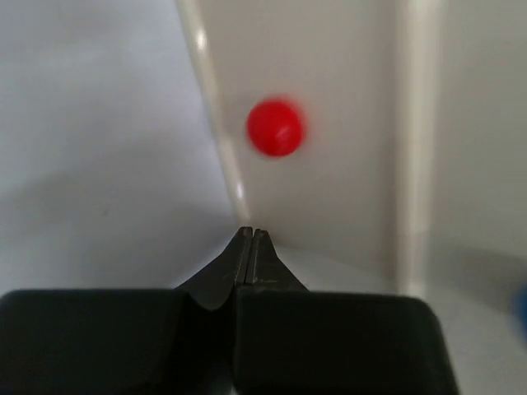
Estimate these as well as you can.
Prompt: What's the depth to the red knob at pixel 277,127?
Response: 0.10 m

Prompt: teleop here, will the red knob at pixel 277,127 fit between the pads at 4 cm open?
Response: Yes

